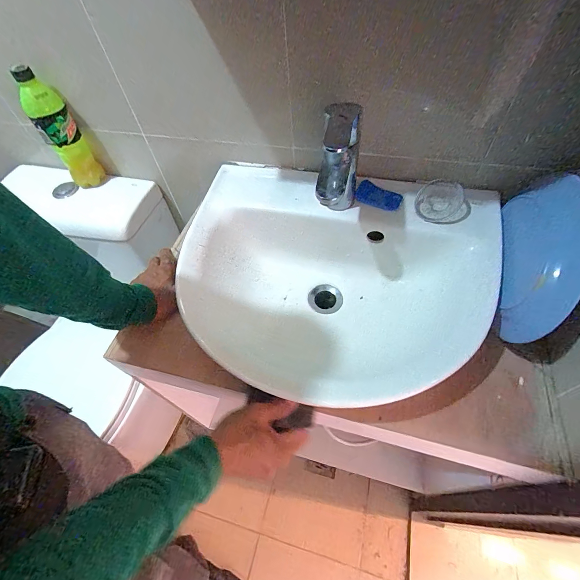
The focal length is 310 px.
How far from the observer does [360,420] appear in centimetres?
41.0

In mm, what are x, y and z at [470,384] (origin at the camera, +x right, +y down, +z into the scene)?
(246, 129, 418)

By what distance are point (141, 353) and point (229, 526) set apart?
76.3cm

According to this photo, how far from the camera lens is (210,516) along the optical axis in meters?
0.947

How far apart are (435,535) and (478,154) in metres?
1.017

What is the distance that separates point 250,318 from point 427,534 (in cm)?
89.3

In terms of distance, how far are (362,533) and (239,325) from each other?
0.853 metres

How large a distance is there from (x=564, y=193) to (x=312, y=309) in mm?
387

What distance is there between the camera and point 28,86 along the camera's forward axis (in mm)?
529

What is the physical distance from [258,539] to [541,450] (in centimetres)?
87.7

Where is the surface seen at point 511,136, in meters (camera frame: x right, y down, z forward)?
(0.285, -0.198, 0.395)

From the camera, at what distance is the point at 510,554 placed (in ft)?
2.708

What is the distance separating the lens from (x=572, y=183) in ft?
1.261

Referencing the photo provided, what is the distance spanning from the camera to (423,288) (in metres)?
0.505

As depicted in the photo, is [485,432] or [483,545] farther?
[483,545]

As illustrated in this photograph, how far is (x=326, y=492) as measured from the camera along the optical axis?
99.2 centimetres

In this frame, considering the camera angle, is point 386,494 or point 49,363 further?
point 386,494

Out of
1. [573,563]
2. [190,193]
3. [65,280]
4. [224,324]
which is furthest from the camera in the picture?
[573,563]

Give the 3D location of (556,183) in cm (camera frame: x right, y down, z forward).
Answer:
(34.7, -13.9, 40.0)

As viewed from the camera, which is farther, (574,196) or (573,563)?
(573,563)

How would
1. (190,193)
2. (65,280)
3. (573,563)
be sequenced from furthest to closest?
(573,563) > (190,193) > (65,280)

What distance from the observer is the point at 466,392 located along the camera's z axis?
16.31 inches

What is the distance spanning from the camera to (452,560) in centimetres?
84.4
